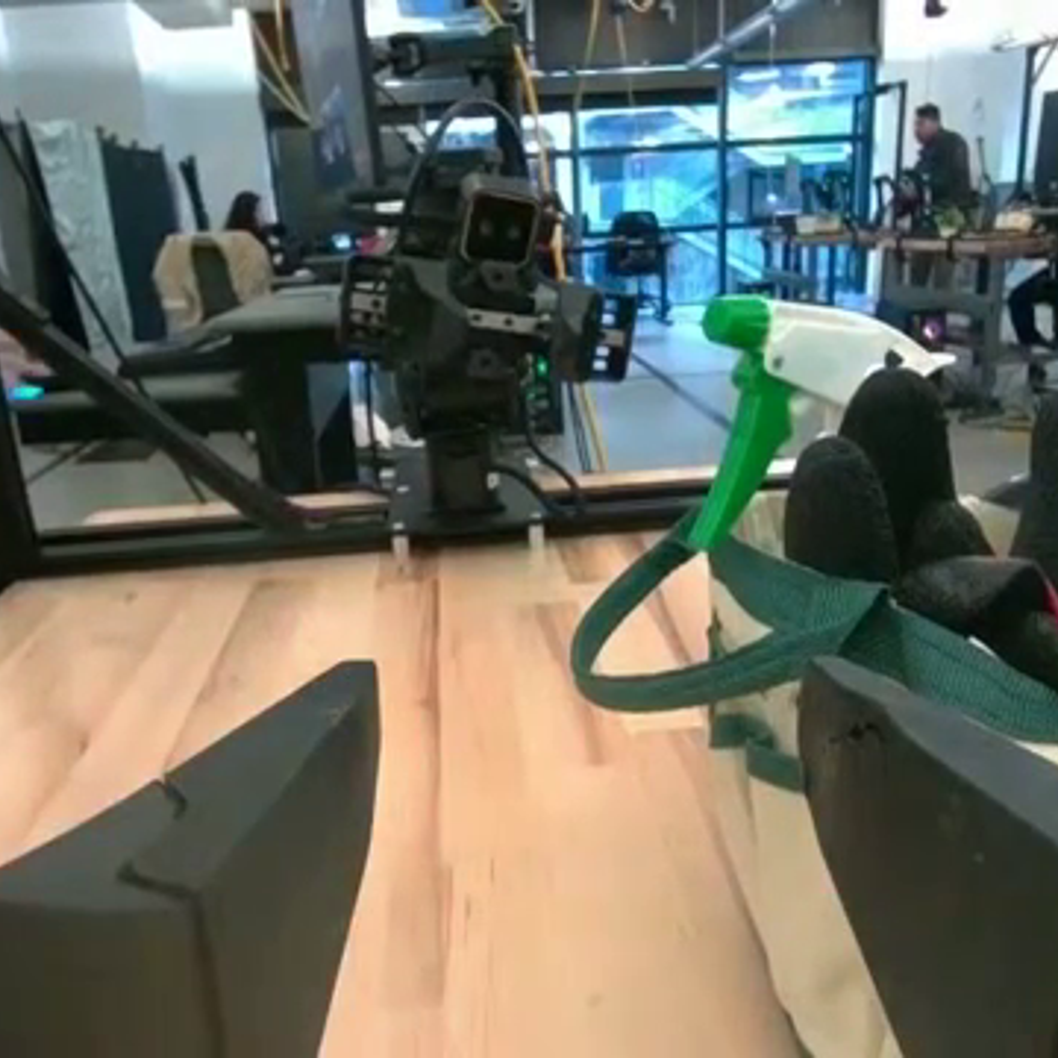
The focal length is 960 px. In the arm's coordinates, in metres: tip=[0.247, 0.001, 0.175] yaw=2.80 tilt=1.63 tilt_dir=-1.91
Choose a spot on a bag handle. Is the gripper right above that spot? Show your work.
Bag handle: pixel (812, 615)
Going straight down, the gripper lands: below the image
Offset right in the image ≈ 0.066 m
Offset up in the image ≈ 0.132 m
Image right, in the arm's axes = (cos(yaw), sin(yaw)) = (cos(2.80), sin(2.80)) = (-0.942, 0.335)
Image up, in the arm's axes = (-sin(yaw), cos(yaw)) = (-0.335, -0.942)
Move = offset right × image right + offset up × image up = 0.066 × (-0.942, 0.335) + 0.132 × (-0.335, -0.942) = (-0.106, -0.102) m
New position = tip + move = (0.247, 0.001) + (-0.106, -0.102) = (0.141, -0.101) m
Length of the move = √((-0.106)² + (-0.102)²) = 0.147 m
Lined up (within 0.02 m)? 0.147 ≥ 0.02, so no
